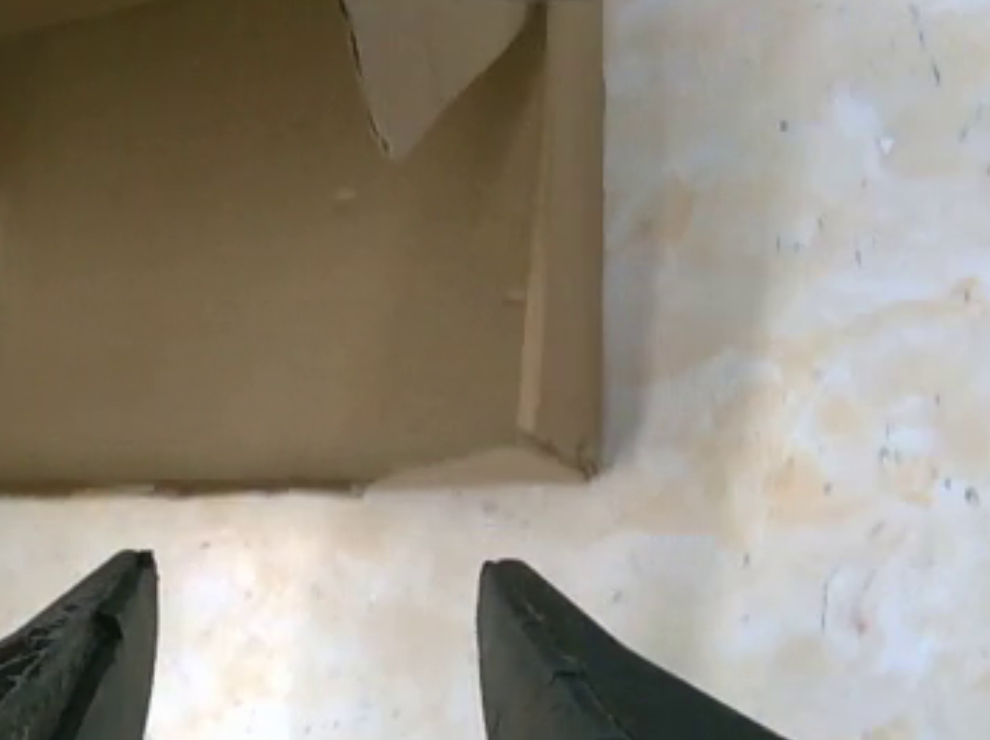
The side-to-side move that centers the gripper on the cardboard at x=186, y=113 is 0.046 m left.
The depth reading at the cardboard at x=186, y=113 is 0.375 m.
